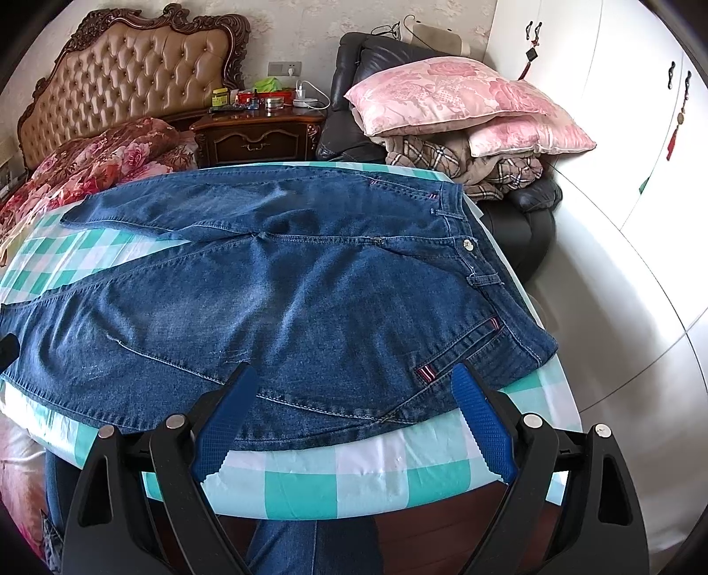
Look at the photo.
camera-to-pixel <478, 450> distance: 19 centimetres
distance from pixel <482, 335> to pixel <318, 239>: 22 centimetres
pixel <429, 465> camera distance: 19 centimetres
